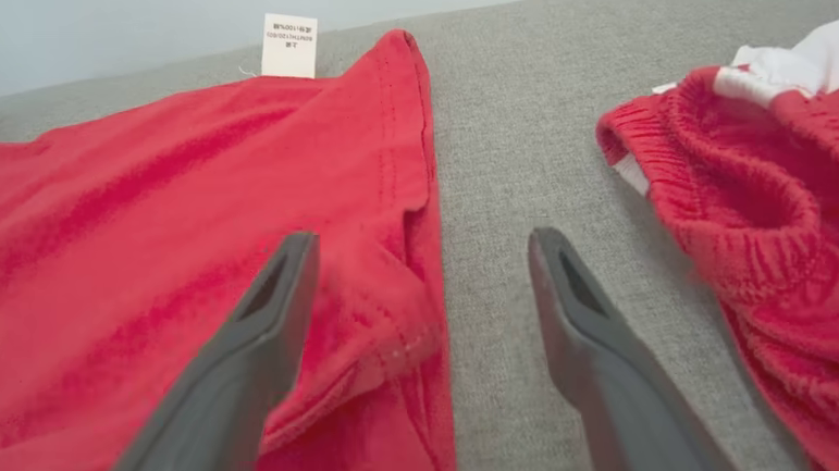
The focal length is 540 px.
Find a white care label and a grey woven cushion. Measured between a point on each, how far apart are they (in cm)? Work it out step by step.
White care label: pixel (290, 32), depth ≈ 25.8 cm
Grey woven cushion: pixel (535, 62), depth ≈ 24.6 cm
Gap in the image plane ≈ 11.7 cm
Depth gap = 25.8 - 24.6 = 1.2 cm
Distance = √(gap in the image plane² + depth gap²) = √(11.7² + 1.2²) = 11.8 cm
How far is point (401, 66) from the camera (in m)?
0.234
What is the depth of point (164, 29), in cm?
46.0
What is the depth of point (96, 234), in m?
0.195
